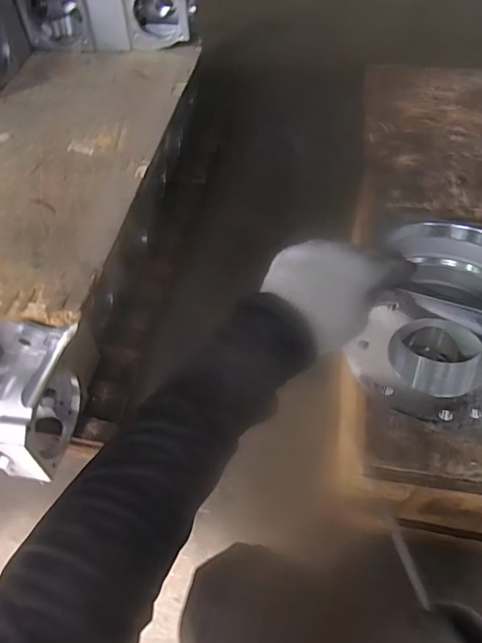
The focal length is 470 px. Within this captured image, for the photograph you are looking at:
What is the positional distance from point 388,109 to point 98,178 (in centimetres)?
60.1

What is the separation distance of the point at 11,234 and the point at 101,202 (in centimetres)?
16.4

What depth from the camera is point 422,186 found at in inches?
30.89

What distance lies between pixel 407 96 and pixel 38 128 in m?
0.812

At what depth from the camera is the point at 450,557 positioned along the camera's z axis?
2.642 feet

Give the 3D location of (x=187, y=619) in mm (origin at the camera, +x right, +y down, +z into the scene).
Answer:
(-59, 321, 537)

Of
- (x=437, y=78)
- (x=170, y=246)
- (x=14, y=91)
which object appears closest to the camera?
(x=437, y=78)

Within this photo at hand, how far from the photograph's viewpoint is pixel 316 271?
0.366 m

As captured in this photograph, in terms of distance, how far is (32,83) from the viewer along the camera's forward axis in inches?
45.70

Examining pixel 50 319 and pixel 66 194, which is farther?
pixel 66 194

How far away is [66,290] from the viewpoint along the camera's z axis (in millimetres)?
736

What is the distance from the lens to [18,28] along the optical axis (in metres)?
1.201

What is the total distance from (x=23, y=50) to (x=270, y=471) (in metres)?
1.260

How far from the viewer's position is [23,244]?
800mm

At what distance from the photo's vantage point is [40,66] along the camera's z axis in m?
1.233

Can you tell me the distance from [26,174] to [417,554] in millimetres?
988

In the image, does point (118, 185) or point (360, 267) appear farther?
point (118, 185)

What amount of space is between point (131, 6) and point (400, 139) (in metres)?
0.829

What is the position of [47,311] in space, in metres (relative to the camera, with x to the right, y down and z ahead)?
(-0.290, -0.016, 0.708)

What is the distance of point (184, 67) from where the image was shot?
46.95 inches

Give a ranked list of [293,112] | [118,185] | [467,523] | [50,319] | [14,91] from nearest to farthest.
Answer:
[50,319], [467,523], [118,185], [14,91], [293,112]

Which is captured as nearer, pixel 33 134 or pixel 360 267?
pixel 360 267

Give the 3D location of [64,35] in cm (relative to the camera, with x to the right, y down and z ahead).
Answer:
(-51.5, -83.3, 131.7)
